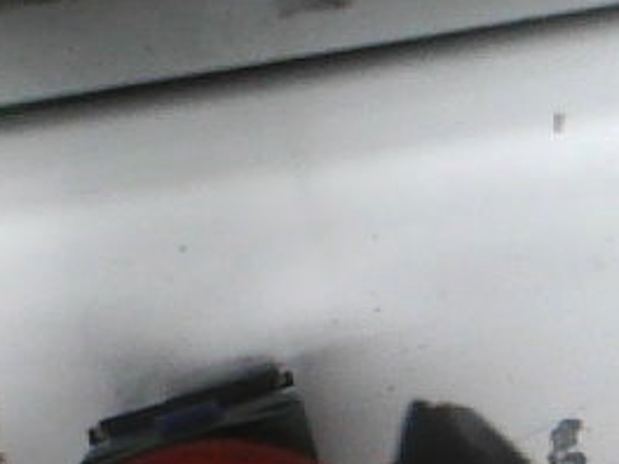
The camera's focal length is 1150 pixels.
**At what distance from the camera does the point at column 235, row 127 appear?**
18.3 centimeters

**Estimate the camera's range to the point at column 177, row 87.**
18.2 centimeters

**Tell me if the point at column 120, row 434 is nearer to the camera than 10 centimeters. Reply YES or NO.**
NO

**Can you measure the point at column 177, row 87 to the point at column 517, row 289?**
6.3 centimeters

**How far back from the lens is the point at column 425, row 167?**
18.5 centimeters

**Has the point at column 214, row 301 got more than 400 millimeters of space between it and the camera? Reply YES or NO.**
NO

